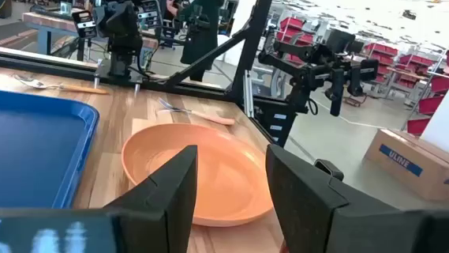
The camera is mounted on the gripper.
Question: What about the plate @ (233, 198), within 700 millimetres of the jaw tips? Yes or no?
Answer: Yes.

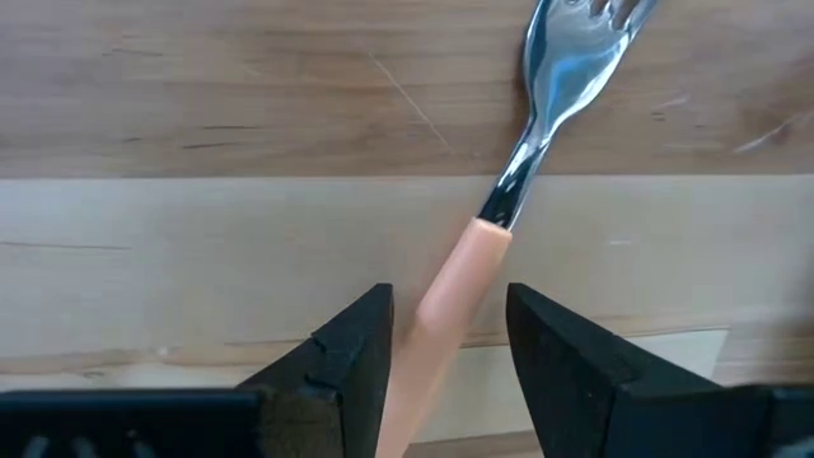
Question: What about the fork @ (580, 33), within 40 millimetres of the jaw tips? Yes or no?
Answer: No.

